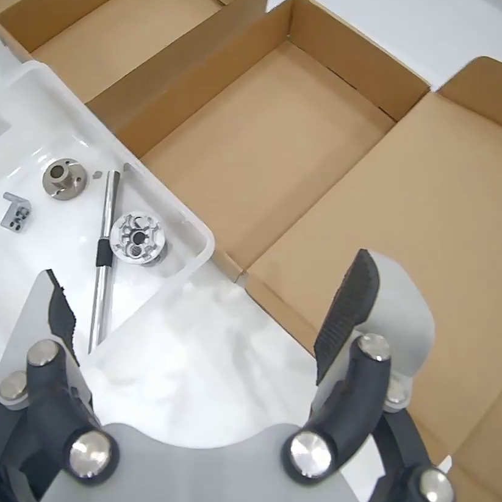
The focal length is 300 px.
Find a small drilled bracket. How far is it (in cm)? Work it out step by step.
Location: (15, 216)
Opposite edges: (7, 228), (19, 196)
Size in the image = √((19 - 7)² + (228 - 196)²) = 34 px
Actual size ≈ 4.1 cm
Depth = focal length · actual size / size in the image = 300 · 4.1 / 34 = 36.2 cm
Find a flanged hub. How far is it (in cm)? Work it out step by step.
Location: (62, 178)
Opposite edges: (49, 194), (80, 164)
Size in the image = √((80 - 49)² + (194 - 164)²) = 43 px
Actual size ≈ 5.5 cm
Depth = focal length · actual size / size in the image = 300 · 5.5 / 43 = 38.4 cm
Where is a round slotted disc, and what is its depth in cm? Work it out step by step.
Location: (136, 238)
Opposite edges: (111, 233), (166, 243)
Size in the image = √((166 - 111)² + (243 - 233)²) = 56 px
Actual size ≈ 6.6 cm
Depth = focal length · actual size / size in the image = 300 · 6.6 / 56 = 35.4 cm
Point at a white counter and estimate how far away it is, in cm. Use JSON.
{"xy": [210, 346], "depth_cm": 33.5}
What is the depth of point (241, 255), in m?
0.36
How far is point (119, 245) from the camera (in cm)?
34.3
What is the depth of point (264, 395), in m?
0.32
